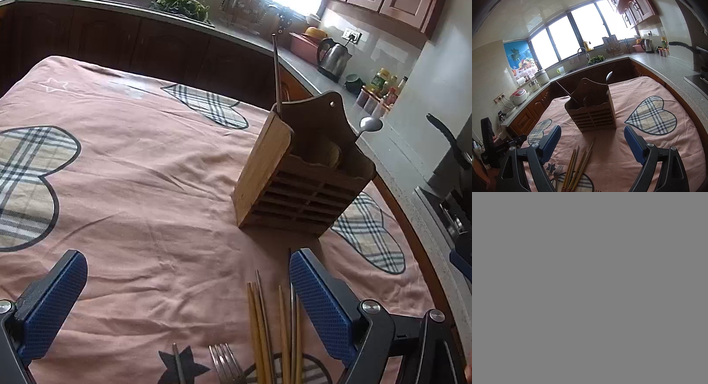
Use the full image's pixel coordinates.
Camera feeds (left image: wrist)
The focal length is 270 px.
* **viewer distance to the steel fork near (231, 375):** 8 in.
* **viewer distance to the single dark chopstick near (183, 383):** 7 in.
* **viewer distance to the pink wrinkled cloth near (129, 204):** 11 in.
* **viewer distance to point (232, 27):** 56 in.
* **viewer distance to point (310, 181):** 12 in.
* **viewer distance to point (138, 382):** 6 in.
